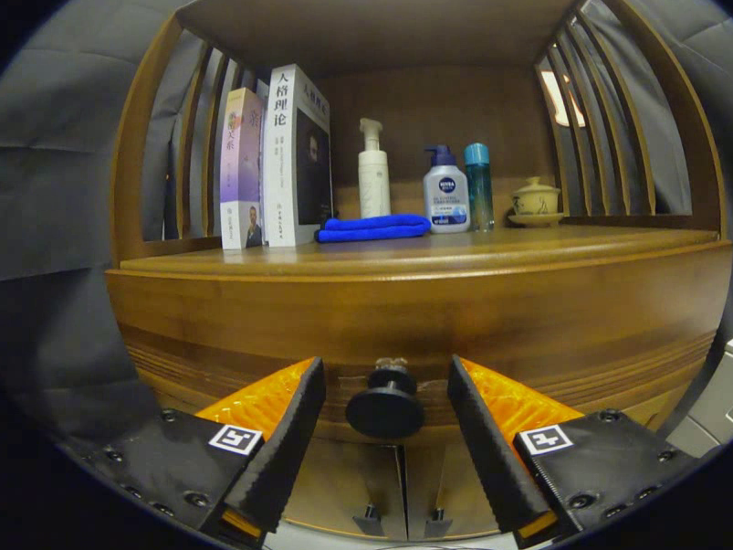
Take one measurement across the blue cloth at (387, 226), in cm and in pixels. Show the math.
Real size ≈ 13.6 cm
Edges: (316, 231), (430, 224)
Size in pixels = sqrt((430 - 316)^2 + (231 - 224)^2) = 114 px
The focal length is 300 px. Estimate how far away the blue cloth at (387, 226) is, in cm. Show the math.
Distance = focal length * real size / size in pixels = 300 * 13.6 / 114 = 35.8 cm
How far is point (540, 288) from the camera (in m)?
0.15
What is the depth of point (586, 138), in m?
0.36
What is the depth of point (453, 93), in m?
0.48
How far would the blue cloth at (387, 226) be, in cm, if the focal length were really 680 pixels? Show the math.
Distance = focal length * real size / size in pixels = 680 * 13.6 / 114 = 81.1 cm
